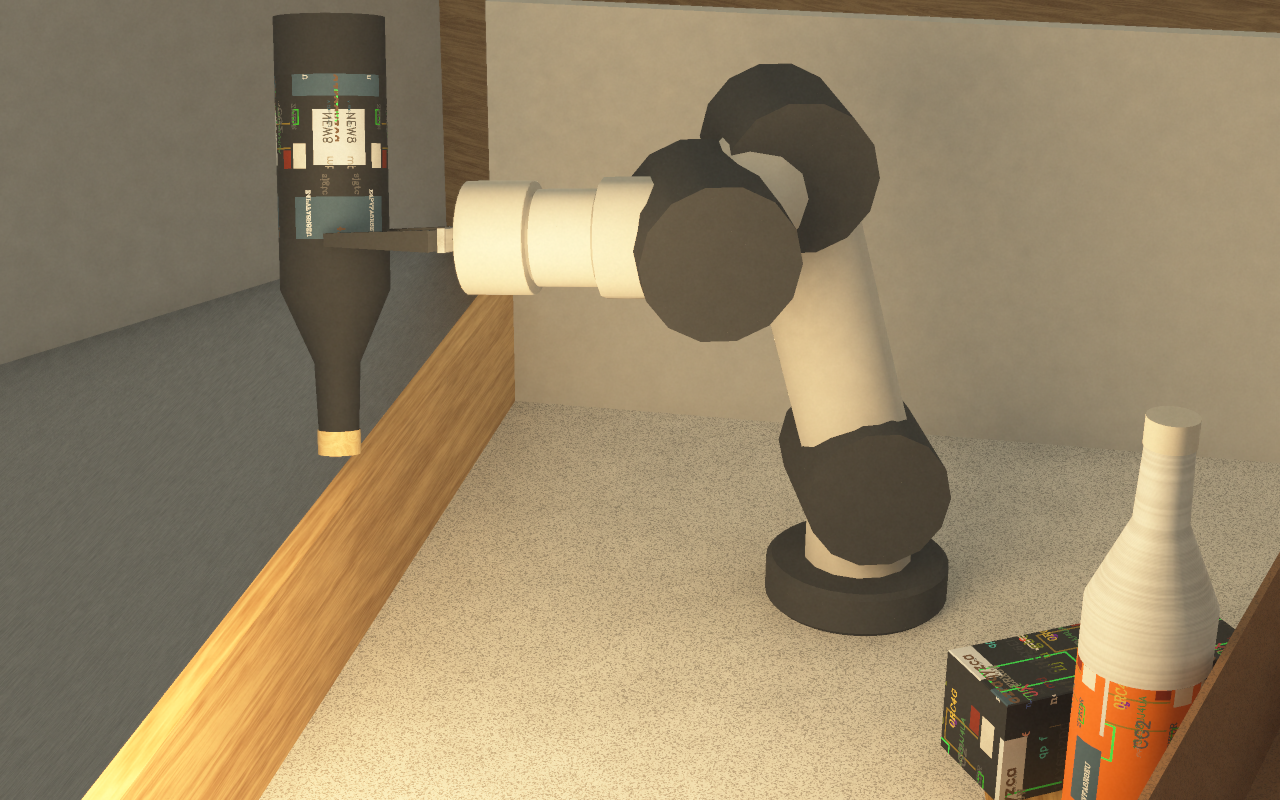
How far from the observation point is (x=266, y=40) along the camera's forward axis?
4688 millimetres

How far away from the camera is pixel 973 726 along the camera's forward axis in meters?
1.288

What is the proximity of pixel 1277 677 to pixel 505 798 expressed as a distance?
508 mm

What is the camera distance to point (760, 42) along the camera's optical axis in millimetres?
1705

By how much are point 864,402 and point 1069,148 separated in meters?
0.396

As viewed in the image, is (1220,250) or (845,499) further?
(1220,250)

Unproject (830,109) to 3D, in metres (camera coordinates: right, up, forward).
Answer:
(0.126, 0.193, 1.321)

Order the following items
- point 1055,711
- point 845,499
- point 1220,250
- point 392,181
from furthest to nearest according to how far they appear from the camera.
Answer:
point 392,181 > point 1220,250 > point 845,499 > point 1055,711

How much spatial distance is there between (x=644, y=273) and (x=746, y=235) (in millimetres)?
69

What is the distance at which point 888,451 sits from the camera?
1.425m

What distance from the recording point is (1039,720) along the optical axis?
49.49 inches

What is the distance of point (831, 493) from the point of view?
1432 millimetres

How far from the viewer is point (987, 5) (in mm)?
3984

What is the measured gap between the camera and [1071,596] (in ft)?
5.026

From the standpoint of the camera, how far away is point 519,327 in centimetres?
185.1

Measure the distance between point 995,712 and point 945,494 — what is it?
22.6 cm

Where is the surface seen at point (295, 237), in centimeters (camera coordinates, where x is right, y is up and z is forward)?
(-23.3, 11.0, 134.6)

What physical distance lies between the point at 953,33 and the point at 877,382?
0.394 m

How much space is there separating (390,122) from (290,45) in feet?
12.361

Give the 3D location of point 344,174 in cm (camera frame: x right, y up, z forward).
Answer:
(-19.9, 15.2, 133.7)

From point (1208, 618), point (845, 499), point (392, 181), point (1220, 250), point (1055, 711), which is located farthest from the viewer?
point (392, 181)

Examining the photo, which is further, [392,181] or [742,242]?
[392,181]

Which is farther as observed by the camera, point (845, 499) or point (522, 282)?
point (845, 499)
